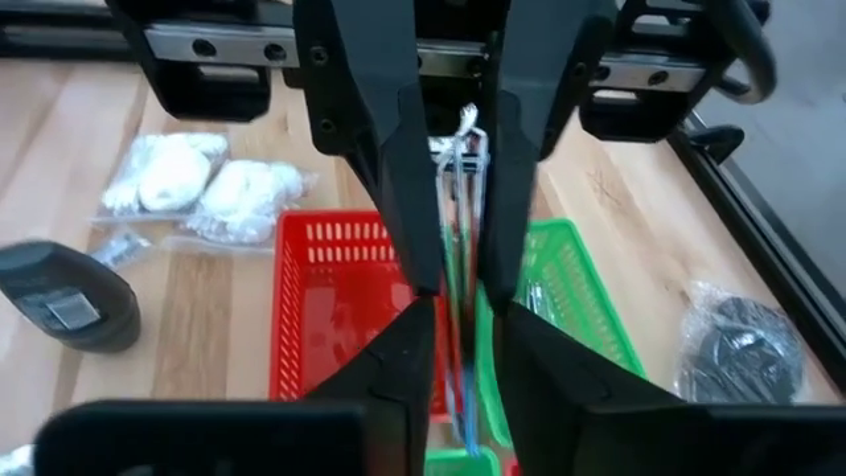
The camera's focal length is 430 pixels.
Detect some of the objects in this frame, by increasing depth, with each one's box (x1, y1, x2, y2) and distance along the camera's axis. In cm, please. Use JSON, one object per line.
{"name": "black bottle", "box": [0, 241, 140, 353], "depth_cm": 22.6}
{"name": "red plastic basket", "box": [268, 212, 448, 419], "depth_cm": 34.3}
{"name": "green plastic basket", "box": [477, 219, 645, 448], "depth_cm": 36.4}

